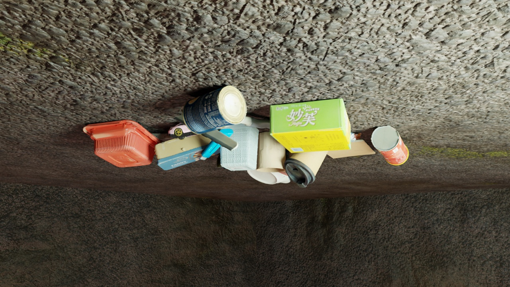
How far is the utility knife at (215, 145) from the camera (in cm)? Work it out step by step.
Edge pixels: (229, 128), (200, 159)
Real size across the line of sight: about 10.7 cm
Size in pixels = sqrt((229 - 200)^2 + (159 - 128)^2) = 42 px
Focal length: about 370 px
Distance from the camera = focal length * real size / size in pixels = 370 * 10.7 / 42 = 94.3 cm
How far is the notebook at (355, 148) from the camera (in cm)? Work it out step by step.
Edge pixels: (327, 154), (372, 149)
Real size across the line of sight: about 15.0 cm
Size in pixels = sqrt((372 - 327)^2 + (154 - 149)^2) = 45 px
Distance from the camera = focal length * real size / size in pixels = 370 * 15.0 / 45 = 123.3 cm
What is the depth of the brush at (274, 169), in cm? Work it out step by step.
Edge pixels: (257, 170), (285, 170)
Real size across the line of sight: about 8.7 cm
Size in pixels = 285 - 257 = 28 px
Distance from the camera = focal length * real size / size in pixels = 370 * 8.7 / 28 = 115.0 cm
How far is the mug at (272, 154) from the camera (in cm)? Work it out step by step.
Edge pixels: (268, 131), (268, 172)
Real size across the line of sight: about 11.5 cm
Size in pixels = 172 - 131 = 41 px
Distance from the camera = focal length * real size / size in pixels = 370 * 11.5 / 41 = 103.8 cm
